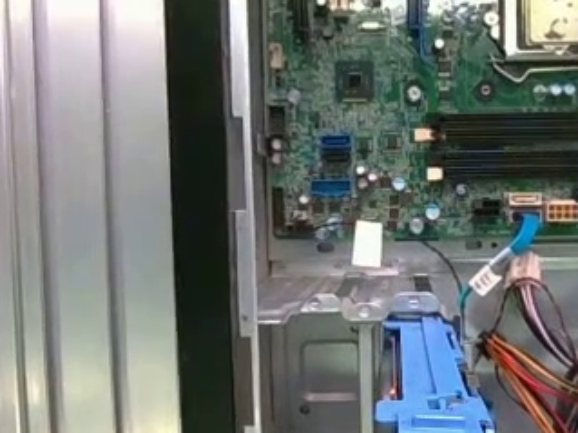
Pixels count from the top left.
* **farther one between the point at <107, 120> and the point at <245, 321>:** point at <107, 120>
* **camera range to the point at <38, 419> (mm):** 450
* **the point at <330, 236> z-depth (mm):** 401
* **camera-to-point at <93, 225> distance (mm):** 442
